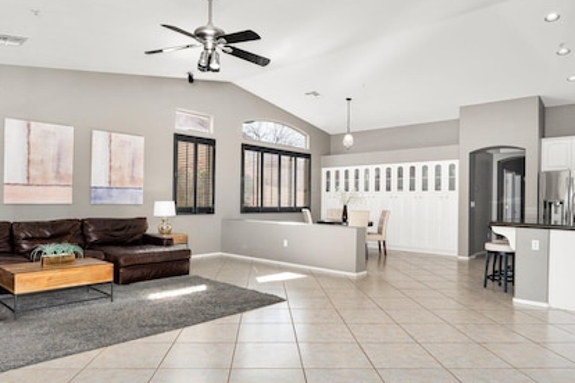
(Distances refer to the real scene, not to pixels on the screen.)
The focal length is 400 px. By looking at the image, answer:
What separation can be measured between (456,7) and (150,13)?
356 centimetres

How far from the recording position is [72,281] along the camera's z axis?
3984mm

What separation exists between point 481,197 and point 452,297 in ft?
14.7

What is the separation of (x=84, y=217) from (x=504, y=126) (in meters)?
7.53

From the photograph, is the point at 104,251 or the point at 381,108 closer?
the point at 104,251

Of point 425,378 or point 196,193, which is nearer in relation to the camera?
point 425,378

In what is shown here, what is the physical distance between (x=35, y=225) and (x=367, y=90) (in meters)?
6.08

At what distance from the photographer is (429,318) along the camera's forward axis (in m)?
4.00

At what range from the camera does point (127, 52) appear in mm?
5547

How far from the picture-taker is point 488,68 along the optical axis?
6521 mm

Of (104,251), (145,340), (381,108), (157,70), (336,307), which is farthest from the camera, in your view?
(381,108)

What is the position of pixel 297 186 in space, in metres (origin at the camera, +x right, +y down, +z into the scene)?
(0.25, -0.11, 10.05)

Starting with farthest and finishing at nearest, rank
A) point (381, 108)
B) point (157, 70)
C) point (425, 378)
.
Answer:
point (381, 108), point (157, 70), point (425, 378)

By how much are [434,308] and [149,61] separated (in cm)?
522

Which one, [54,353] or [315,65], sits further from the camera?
[315,65]

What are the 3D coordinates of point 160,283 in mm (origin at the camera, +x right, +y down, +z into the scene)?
(-1696, 1233, 5286)

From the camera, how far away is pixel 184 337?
3.33 m

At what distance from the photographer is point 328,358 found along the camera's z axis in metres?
2.96

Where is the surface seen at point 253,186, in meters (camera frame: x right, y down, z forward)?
(-0.76, -0.10, 8.87)

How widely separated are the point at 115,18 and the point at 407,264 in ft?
19.3

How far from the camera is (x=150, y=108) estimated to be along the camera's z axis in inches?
278

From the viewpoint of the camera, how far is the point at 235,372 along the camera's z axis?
2686 mm

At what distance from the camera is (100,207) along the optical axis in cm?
645
